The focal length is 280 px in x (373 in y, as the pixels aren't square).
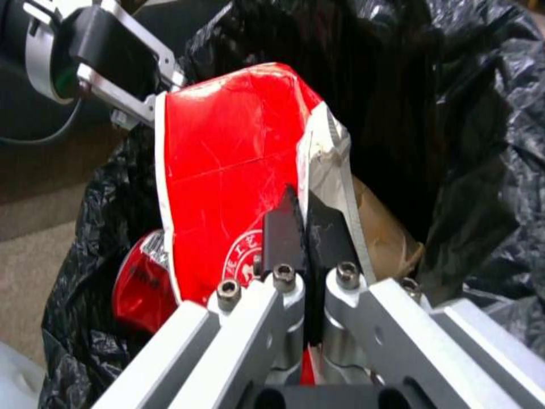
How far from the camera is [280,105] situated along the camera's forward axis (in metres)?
0.132

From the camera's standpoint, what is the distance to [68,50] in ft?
0.542

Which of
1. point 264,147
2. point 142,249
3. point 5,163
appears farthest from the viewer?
point 5,163

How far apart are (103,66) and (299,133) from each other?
129mm

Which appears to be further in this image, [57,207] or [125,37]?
[57,207]

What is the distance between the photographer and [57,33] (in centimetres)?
15.8

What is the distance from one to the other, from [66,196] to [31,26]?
2.268 ft

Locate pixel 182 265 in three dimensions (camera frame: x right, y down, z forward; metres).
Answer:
(-0.044, 0.022, 0.136)

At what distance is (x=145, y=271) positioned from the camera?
6.59 inches

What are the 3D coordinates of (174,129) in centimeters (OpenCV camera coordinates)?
(-5.0, -2.9, 14.1)

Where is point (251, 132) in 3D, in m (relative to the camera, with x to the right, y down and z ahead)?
(-0.010, -0.027, 0.134)

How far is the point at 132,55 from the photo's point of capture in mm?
180

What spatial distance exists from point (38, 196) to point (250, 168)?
2.758ft

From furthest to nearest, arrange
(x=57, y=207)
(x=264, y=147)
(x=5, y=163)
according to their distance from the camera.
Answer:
1. (x=5, y=163)
2. (x=57, y=207)
3. (x=264, y=147)

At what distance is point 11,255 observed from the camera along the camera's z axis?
611 mm

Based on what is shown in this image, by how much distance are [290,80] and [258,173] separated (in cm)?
3.6

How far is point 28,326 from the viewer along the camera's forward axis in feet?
1.676

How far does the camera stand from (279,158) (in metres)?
0.133

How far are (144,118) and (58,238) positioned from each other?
607 mm

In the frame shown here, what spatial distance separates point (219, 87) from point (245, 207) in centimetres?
4.7

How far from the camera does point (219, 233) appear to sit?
5.29 inches

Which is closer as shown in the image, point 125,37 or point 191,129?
point 191,129

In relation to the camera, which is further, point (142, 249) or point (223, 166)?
point (142, 249)
